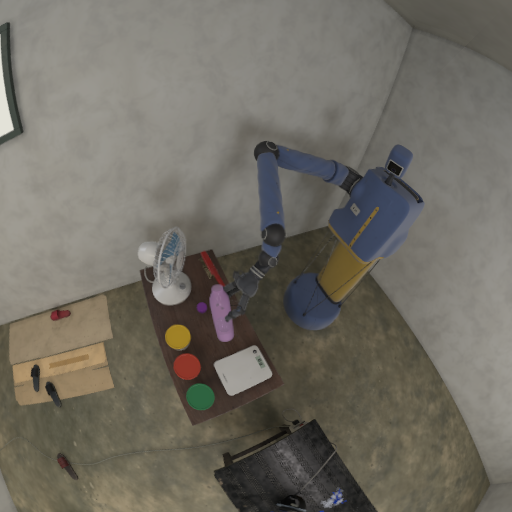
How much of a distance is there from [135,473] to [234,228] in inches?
89.75

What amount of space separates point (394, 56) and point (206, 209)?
225.1 centimetres

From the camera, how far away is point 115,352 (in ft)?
4.76

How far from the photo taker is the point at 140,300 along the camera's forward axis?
179.5 cm

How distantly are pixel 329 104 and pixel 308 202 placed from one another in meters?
1.08

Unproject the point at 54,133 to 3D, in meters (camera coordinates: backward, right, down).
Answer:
(-0.686, -1.058, -0.643)

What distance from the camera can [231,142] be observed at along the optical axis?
1341mm

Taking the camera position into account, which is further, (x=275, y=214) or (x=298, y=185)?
(x=298, y=185)

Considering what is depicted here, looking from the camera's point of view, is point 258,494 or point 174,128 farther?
point 174,128

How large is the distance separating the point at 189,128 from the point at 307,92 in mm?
867

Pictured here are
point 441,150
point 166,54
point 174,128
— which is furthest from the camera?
point 441,150

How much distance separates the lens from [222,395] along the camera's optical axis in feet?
2.65

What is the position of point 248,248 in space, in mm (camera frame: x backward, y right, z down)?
(-2402, -81, -81)

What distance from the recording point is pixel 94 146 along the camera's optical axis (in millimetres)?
891

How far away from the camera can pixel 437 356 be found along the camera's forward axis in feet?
5.63

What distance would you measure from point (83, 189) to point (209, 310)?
107.1 cm

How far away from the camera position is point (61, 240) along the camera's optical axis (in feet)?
3.78

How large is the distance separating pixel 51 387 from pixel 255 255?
7.895ft

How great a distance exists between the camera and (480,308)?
48.90 inches

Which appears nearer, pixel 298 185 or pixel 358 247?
pixel 358 247

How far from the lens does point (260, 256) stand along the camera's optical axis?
0.82 meters

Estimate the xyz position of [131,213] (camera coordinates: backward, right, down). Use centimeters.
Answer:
(-136.3, -87.1, -29.7)

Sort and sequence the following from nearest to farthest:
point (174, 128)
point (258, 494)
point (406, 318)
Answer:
point (258, 494), point (174, 128), point (406, 318)
